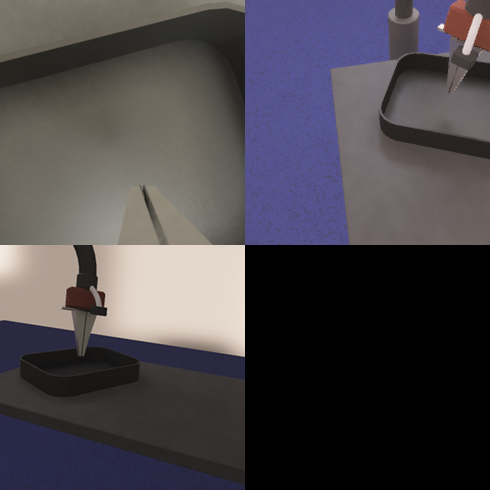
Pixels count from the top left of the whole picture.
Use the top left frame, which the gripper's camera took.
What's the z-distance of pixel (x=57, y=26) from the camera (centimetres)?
18.0 centimetres

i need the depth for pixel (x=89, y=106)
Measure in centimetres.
17.9 centimetres

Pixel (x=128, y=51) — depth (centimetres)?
18.1 centimetres

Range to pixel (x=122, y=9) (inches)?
7.5 inches

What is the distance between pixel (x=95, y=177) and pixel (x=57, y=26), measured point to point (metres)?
0.141 metres

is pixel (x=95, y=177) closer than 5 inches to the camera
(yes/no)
no

